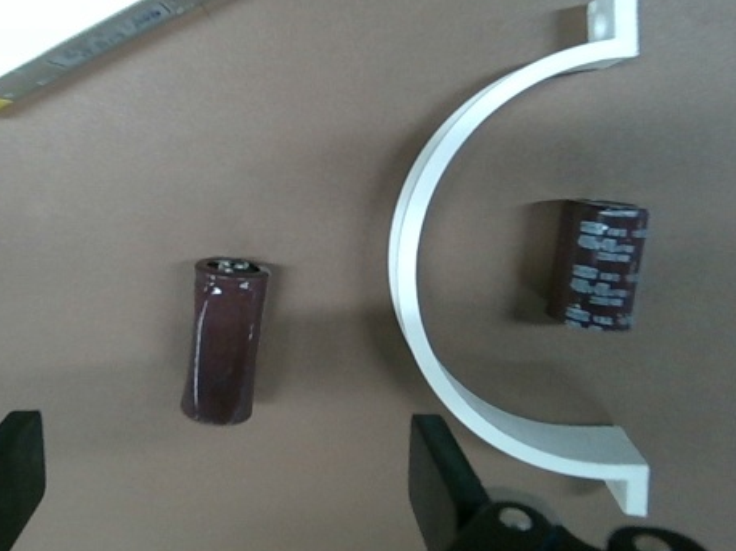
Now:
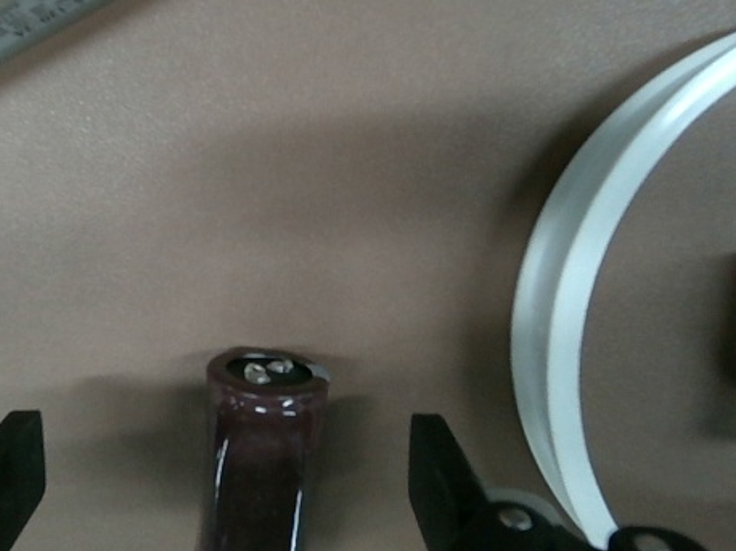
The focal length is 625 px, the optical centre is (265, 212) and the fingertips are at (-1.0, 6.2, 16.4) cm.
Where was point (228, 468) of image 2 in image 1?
[205, 322]
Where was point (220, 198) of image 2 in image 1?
[207, 161]
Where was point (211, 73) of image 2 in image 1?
[203, 81]
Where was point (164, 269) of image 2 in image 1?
[170, 205]
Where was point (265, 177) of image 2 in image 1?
[235, 149]
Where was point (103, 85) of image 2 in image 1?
[134, 87]
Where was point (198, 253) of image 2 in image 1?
[192, 195]
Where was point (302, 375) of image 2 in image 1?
[254, 269]
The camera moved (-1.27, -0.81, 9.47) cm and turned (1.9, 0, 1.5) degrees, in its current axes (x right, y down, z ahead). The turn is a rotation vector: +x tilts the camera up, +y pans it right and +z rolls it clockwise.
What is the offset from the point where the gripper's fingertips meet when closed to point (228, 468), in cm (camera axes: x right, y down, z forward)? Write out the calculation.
Same point in image 1: (205, 322)
Lens distortion: small
With the camera's turn undone = (205, 322) rotated by (-1.9, 0, -1.5) degrees = (208, 345)
Disparity in y = 345 - 468 = -123 px
Pixels from centre = 345 - 212 = 133 px
Depth = (focal length * move down - pixels from centre * move ahead) / disparity = (625 * (-0.81) - 133 * 9.47) / (-123) = (-506.25 - 1259.51) / (-123) = -1765.76 / (-123) = 14.4 cm
Right of the camera = (x - centre x) * depth / focal length = (228 - 265) * 14.4 / 625 = -0.9 cm
Down from the camera = (y - centre y) * depth / focal length = (468 - 212) * 14.4 / 625 = 5.9 cm
Offset = (right, down, depth) - fingertips = (-0.9, 5.9, 14.4) - (-1.0, 6.2, 16.4) = (0.1, -0.3, -2.0) cm
Between the fingers? yes
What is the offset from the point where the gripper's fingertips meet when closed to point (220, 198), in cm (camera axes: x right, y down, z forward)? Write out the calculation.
Same point in image 1: (207, 161)
Lens distortion: small
With the camera's turn undone = (207, 161) rotated by (-1.9, 0, -1.5) degrees = (206, 183)
Disparity in y = 183 - 198 = -15 px
Pixels from centre = 183 - 212 = -29 px
Depth = (focal length * move down - pixels from centre * move ahead) / disparity = (625 * (-0.81) - (-29) * 9.47) / (-15) = (-506.25 - (-274.63)) / (-15) = -231.62 / (-15) = 15.4 cm
Right of the camera = (x - centre x) * depth / focal length = (220 - 265) * 15.4 / 625 = -1.1 cm
Down from the camera = (y - centre y) * depth / focal length = (198 - 212) * 15.4 / 625 = -0.3 cm
Offset = (right, down, depth) - fingertips = (-1.1, -0.3, 15.4) - (-1.0, 6.2, 16.4) = (-0.1, -6.5, -1.0) cm
Between the fingers? no
